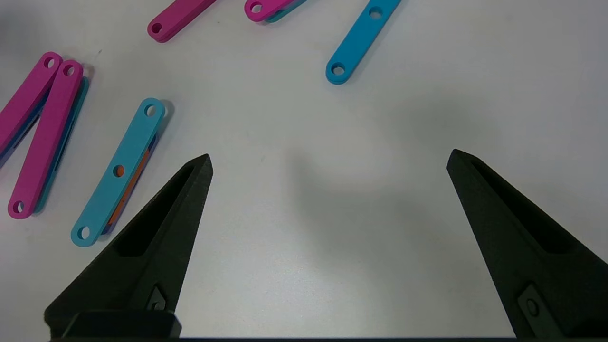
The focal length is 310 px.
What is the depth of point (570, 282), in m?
0.07
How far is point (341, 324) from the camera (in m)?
0.20
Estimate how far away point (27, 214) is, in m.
0.23
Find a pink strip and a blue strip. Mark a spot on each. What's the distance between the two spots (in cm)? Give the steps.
Pink strip: at (64, 89), depth ≈ 24.1 cm
Blue strip: at (353, 48), depth ≈ 21.9 cm
Difference in the image plane ≈ 22.5 cm
Depth difference = 24.1 - 21.9 = 2.2 cm
Straight-line distance = √(difference in the image plane² + depth difference²) = √(22.5² + 2.2²) = 22.6 cm
